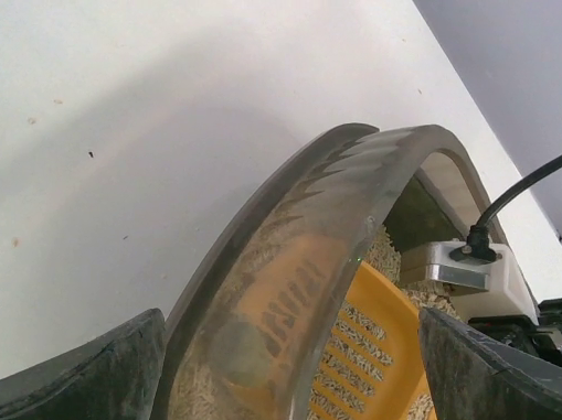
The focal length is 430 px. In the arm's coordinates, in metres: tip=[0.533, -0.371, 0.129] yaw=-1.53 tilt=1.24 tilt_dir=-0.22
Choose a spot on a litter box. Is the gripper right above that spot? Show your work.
Litter box: pixel (305, 187)
Spot straight below the gripper: (286, 319)
Offset right in the picture ≈ 0.034 m
Offset up in the picture ≈ 0.072 m
Picture right, in the arm's axes = (cos(yaw), sin(yaw)) = (cos(-1.53), sin(-1.53)) = (0.041, -0.999)
Picture up, in the arm's axes = (-sin(yaw), cos(yaw)) = (0.999, 0.041)
Move = offset right × picture right + offset up × picture up = 0.034 × (0.041, -0.999) + 0.072 × (0.999, 0.041) = (0.073, -0.031) m
Goal = tip + move = (0.533, -0.371) + (0.073, -0.031) = (0.606, -0.402) m
Length of the move = √(0.073² + (-0.031)²) = 0.079 m
Lined up (within 0.02 m)? 0.079 ≥ 0.02, so no
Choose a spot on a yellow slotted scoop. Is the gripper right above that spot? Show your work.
Yellow slotted scoop: pixel (366, 365)
Spot straight below the gripper: (286, 319)
Offset right in the picture ≈ 0.099 m
Offset up in the picture ≈ -0.011 m
Picture right, in the arm's axes = (cos(yaw), sin(yaw)) = (cos(-1.53), sin(-1.53)) = (0.041, -0.999)
Picture up, in the arm's axes = (-sin(yaw), cos(yaw)) = (0.999, 0.041)
Move = offset right × picture right + offset up × picture up = 0.099 × (0.041, -0.999) + (-0.011) × (0.999, 0.041) = (-0.007, -0.099) m
Goal = tip + move = (0.533, -0.371) + (-0.007, -0.099) = (0.526, -0.470) m
Length of the move = √((-0.007)² + (-0.099)²) = 0.099 m
Lined up (within 0.02 m)? 0.099 ≥ 0.02, so no
